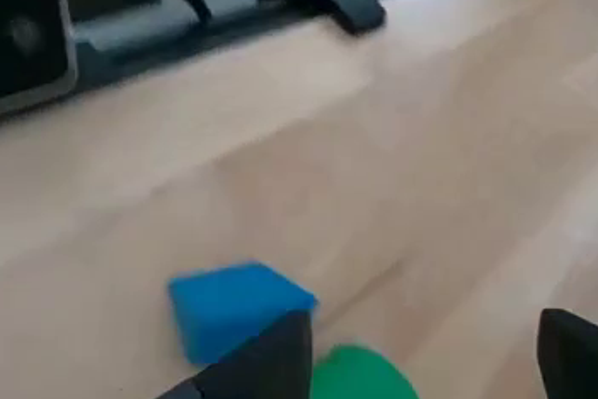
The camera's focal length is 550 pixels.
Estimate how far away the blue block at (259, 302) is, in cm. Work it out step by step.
Real size: about 3.4 cm
Edges: (179, 324), (304, 290)
Apparent size = sqrt((304 - 179)^2 + (324 - 290)^2) = 130 px
Distance from the camera = focal length * real size / apparent size = 550 * 3.4 / 130 = 14.4 cm
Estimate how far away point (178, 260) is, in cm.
16.4
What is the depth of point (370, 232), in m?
0.194
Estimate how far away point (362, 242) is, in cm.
19.0
